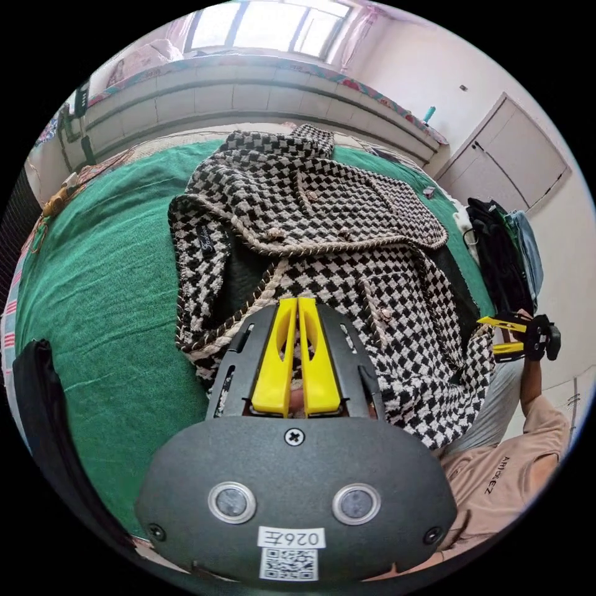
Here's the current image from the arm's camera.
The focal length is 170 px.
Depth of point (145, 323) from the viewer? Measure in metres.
About 0.156 m.
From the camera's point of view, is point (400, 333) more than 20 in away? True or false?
False.
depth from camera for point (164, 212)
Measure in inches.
About 8.3 in.
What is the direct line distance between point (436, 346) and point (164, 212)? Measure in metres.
About 0.529 m.
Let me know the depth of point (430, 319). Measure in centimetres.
About 28.3 cm.
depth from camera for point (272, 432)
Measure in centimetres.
About 4.7 cm.
